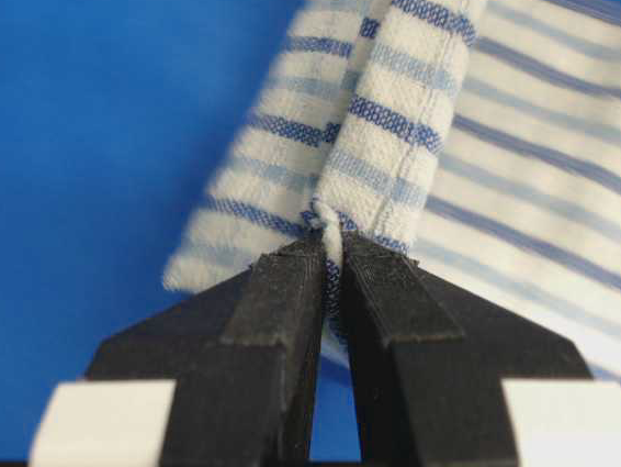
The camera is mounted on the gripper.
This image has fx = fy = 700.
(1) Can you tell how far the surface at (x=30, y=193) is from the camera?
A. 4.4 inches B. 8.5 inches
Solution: B.
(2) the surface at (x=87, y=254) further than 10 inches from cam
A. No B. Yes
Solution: A.
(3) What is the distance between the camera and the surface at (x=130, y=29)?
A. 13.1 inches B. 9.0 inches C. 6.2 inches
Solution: B.
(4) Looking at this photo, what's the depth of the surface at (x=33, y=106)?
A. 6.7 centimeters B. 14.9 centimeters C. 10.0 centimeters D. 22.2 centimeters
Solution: D.
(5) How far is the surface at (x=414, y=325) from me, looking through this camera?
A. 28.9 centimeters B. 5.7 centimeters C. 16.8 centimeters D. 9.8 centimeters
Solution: D.
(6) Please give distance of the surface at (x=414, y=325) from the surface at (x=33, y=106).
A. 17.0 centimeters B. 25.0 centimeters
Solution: A.
